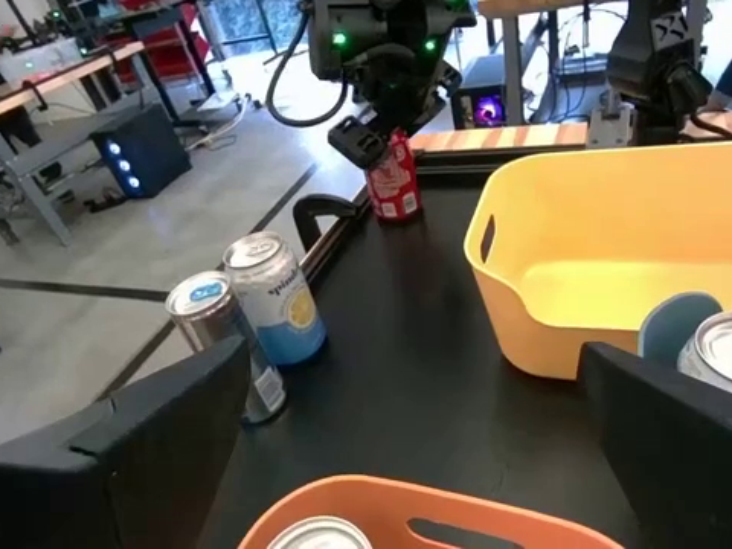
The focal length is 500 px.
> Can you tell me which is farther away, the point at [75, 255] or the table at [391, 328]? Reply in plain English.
The point at [75, 255], I'd say.
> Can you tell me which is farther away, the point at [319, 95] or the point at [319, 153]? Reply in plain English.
The point at [319, 95], I'd say.
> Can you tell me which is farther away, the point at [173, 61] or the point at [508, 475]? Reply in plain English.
The point at [173, 61], I'd say.
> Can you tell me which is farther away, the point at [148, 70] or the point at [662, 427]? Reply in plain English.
The point at [148, 70], I'd say.
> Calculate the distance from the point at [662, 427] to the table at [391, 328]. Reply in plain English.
It's about 1.4 feet.
